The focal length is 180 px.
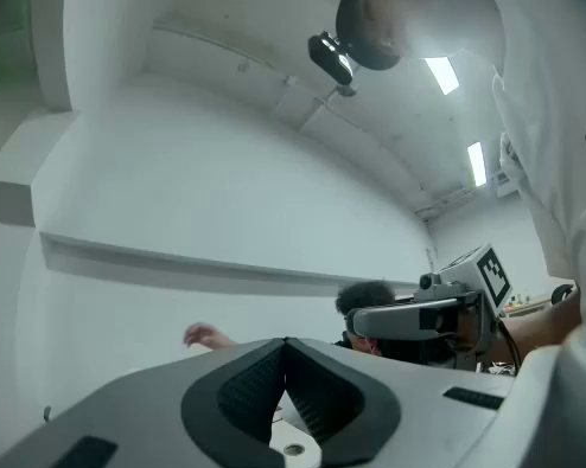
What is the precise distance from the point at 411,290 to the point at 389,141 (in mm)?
2283

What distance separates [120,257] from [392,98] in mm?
2935

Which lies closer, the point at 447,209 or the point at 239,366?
the point at 239,366

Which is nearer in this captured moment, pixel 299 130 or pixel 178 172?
pixel 178 172

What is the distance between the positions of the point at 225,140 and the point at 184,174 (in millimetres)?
512

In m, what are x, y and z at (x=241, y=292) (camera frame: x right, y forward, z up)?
(-0.330, 1.080, -0.371)

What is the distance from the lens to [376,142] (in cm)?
227.1

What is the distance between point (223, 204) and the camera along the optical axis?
1075mm

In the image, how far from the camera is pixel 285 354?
93 millimetres

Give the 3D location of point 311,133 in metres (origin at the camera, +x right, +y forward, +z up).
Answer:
(0.236, 2.112, 1.275)

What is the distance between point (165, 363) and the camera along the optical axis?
67.5 centimetres

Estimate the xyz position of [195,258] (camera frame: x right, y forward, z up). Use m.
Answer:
(-0.521, 0.873, -0.129)

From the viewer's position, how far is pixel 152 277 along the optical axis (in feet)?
2.683

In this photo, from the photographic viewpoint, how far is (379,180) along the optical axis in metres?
2.925

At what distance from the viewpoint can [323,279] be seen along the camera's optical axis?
58.74 inches

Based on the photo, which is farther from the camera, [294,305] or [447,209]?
[447,209]

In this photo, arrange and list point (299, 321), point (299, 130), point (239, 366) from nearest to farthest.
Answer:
point (239, 366) < point (299, 321) < point (299, 130)

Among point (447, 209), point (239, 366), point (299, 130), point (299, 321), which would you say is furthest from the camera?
point (447, 209)

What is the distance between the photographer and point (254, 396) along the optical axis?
6.8 centimetres

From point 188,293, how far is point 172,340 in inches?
10.95

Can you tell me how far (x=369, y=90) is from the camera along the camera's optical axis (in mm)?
1667

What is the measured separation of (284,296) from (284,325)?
202 millimetres

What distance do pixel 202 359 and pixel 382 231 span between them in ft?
8.240
